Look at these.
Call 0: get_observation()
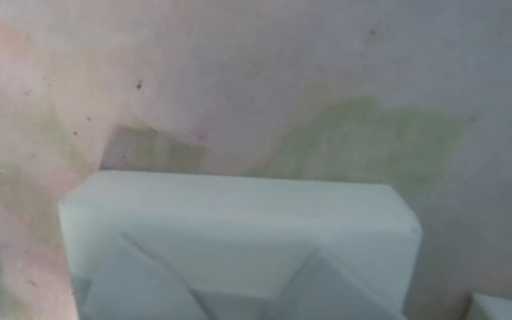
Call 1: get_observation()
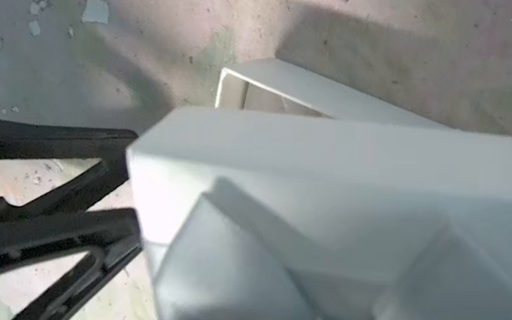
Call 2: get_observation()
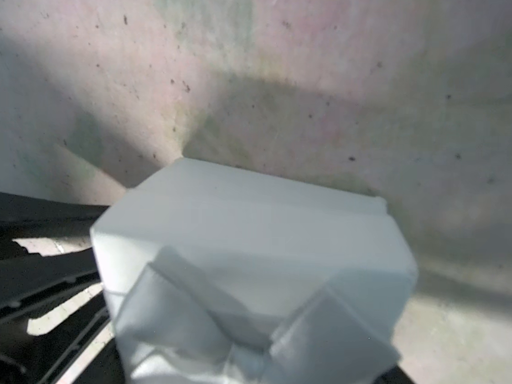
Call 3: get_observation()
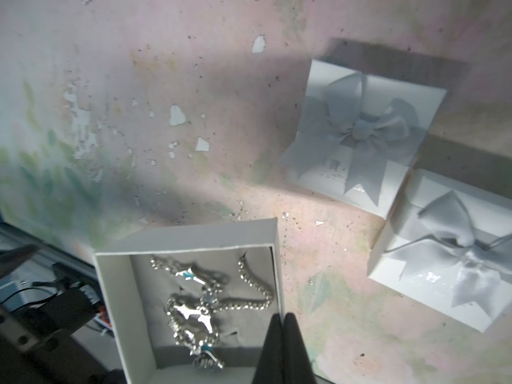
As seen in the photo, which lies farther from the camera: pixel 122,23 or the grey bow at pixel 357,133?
Pixel 122,23.
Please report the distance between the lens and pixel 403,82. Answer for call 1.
About 13.5 centimetres.
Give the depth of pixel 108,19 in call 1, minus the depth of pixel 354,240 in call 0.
11.9 centimetres.
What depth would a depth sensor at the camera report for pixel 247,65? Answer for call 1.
About 15.7 centimetres.
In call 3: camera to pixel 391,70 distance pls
About 13.3 centimetres.
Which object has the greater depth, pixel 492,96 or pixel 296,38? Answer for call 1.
Pixel 296,38.
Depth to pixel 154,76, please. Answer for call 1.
About 18.9 centimetres.
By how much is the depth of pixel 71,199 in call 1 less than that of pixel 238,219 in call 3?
5.9 centimetres.
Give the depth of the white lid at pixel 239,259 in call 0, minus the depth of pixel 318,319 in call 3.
-14.4 centimetres.
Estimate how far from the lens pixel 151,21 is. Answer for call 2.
About 9.6 centimetres.
